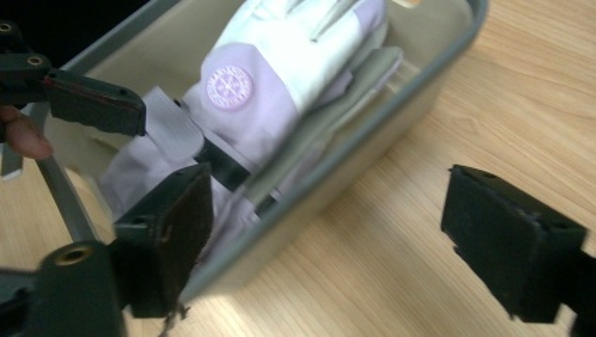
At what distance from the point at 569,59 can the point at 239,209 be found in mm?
281

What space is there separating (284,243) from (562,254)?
16.7 centimetres

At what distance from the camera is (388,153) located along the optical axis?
239 mm

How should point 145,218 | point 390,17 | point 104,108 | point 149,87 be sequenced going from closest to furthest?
point 145,218, point 104,108, point 390,17, point 149,87

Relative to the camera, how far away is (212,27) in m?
0.27

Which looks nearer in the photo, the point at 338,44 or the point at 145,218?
the point at 145,218

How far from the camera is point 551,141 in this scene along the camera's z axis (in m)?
0.22

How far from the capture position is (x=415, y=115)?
21.6 cm

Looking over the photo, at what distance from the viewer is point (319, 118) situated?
208 mm

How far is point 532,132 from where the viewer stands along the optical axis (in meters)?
0.23

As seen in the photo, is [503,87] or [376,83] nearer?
[376,83]

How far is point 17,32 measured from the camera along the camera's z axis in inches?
5.43

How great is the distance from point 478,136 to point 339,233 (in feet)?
0.42

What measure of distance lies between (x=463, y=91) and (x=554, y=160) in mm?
81

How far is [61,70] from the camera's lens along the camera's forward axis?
0.13 m

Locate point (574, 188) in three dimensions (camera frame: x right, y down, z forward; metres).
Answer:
(0.187, 0.014, 0.205)

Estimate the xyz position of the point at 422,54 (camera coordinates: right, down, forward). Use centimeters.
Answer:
(9.9, -9.0, 24.0)
